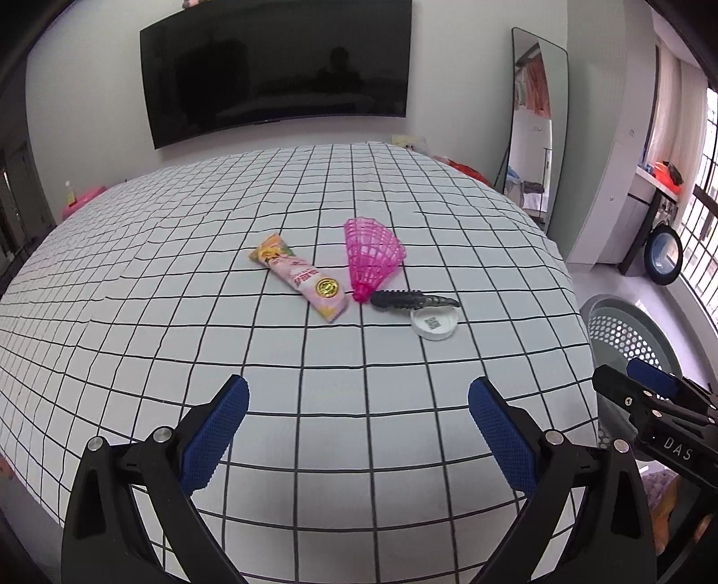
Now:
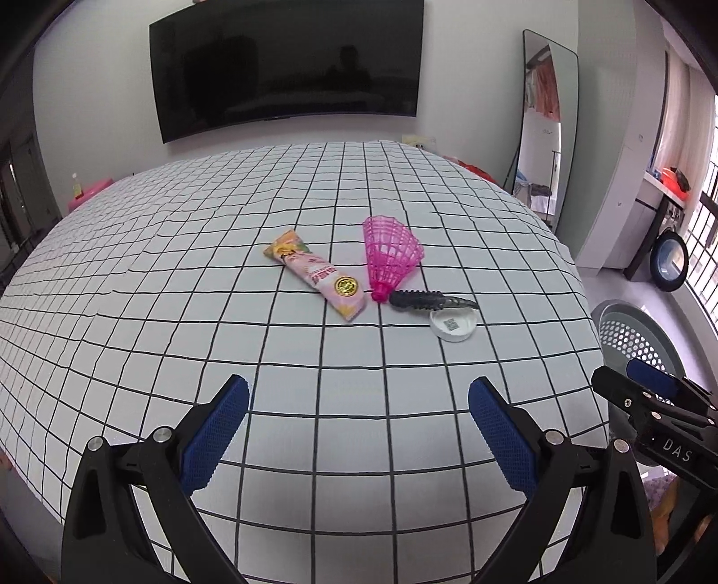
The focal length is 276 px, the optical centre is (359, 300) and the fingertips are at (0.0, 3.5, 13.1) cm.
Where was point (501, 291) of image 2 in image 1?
[484, 289]
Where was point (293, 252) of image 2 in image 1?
[277, 255]
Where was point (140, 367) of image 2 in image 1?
[132, 371]
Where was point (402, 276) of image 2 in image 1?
[384, 277]
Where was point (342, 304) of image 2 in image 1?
[323, 306]
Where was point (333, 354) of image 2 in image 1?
[315, 354]
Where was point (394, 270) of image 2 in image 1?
[375, 271]
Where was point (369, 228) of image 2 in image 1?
[350, 230]
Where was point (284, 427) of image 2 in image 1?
[267, 426]
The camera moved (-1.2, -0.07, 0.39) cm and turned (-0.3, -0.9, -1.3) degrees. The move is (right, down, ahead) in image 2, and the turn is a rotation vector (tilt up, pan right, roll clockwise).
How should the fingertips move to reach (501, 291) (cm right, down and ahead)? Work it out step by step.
In image 1: (484, 289)
Lens distortion: too large to triangulate
Depth: about 25.6 cm
Right of the camera: about 14.5 cm
Down from the camera: about -0.9 cm
From the fingertips = (right, down, depth) - fingertips = (14.5, -0.9, 25.6) - (0.0, 3.5, 13.1) = (14.5, -4.4, 12.5) cm
Would the fingertips close on that exact spot? no
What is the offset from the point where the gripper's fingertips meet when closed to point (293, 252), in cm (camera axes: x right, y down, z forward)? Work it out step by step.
In image 1: (277, 255)
Lens distortion: too large to triangulate
Depth: about 26.8 cm
Right of the camera: about -6.6 cm
Down from the camera: about -4.9 cm
From the fingertips = (right, down, depth) - fingertips = (-6.6, -4.9, 26.8) - (0.0, 3.5, 13.1) = (-6.6, -8.4, 13.7) cm
Would the fingertips close on that exact spot? no
